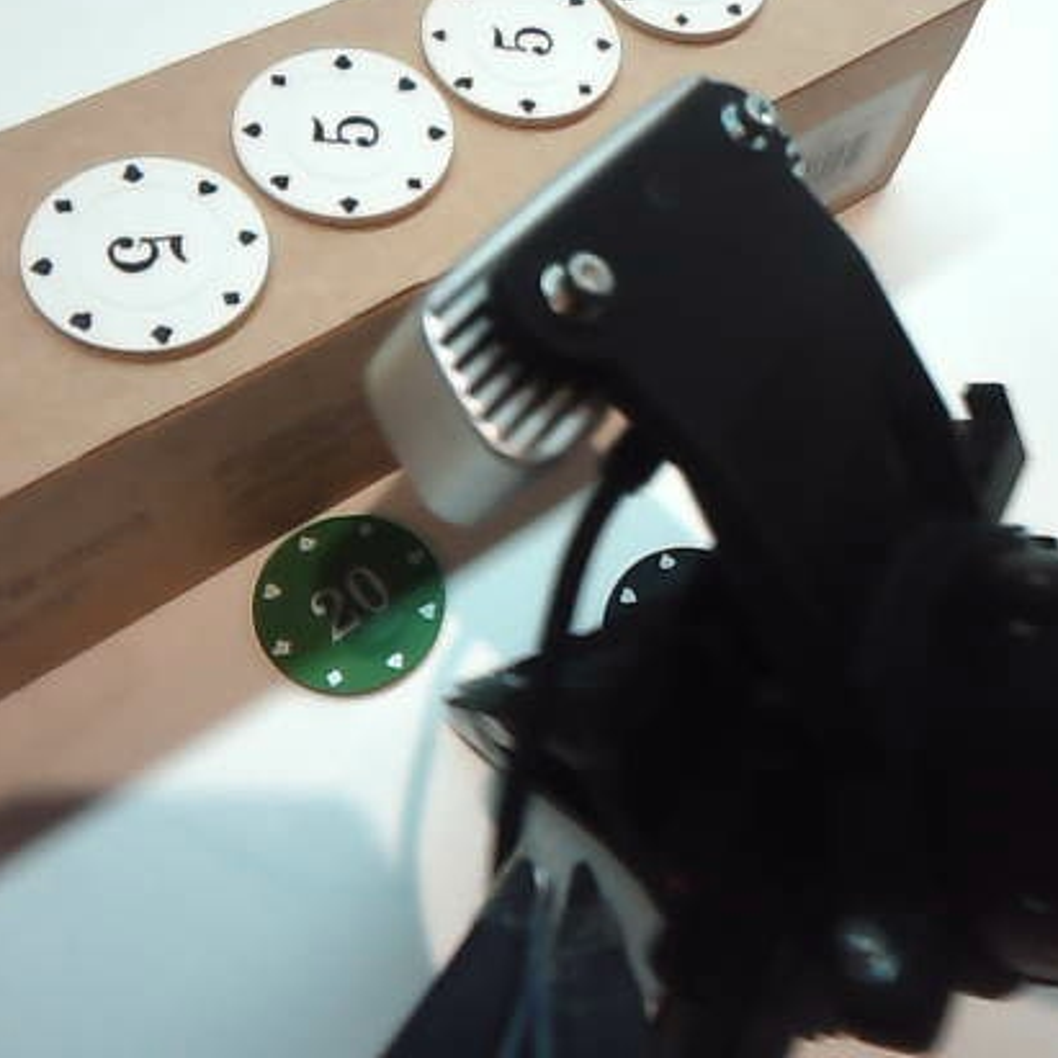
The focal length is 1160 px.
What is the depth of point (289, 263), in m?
0.201
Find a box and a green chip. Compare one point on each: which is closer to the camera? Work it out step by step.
Box: at (29, 485), depth ≈ 17.8 cm
Green chip: at (348, 593), depth ≈ 24.5 cm
Comparison: 17.8 < 24.5
Closer: box
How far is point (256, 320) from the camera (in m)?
0.196
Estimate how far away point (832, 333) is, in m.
0.141
